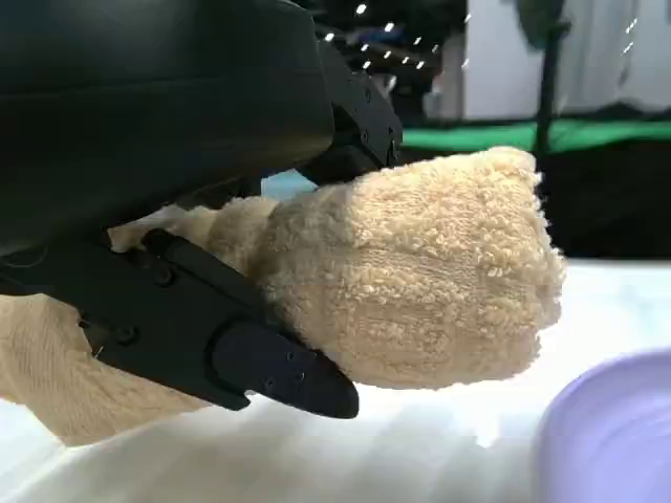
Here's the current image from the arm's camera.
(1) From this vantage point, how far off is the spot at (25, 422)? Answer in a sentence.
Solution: Its depth is about 21 cm.
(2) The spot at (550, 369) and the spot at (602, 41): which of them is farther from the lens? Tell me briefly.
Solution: The spot at (602, 41), by depth.
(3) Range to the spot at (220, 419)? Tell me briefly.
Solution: Estimated at 20 cm.
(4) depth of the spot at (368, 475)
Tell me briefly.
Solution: 16 cm, roughly.
